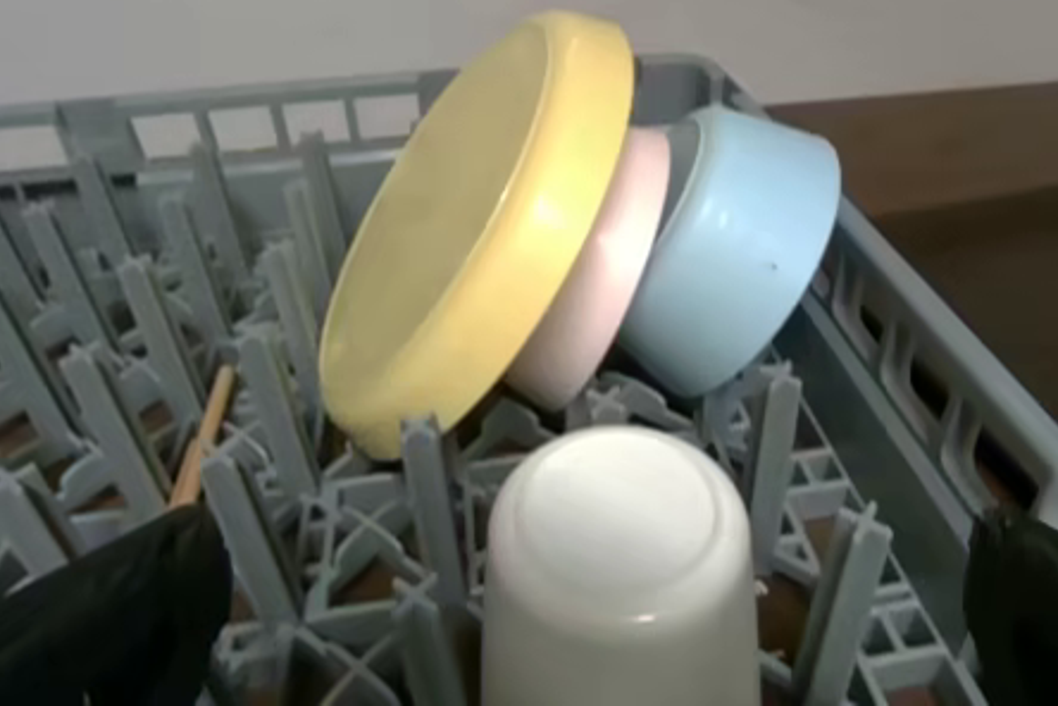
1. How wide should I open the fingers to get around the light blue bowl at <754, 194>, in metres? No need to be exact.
0.05 metres
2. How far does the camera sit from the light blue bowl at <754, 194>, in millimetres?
266 millimetres
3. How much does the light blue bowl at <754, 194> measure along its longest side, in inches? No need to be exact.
4 inches
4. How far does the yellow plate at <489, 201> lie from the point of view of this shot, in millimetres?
228 millimetres
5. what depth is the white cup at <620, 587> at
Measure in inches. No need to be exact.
6 inches
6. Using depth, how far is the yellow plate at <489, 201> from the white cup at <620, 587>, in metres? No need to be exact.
0.12 metres
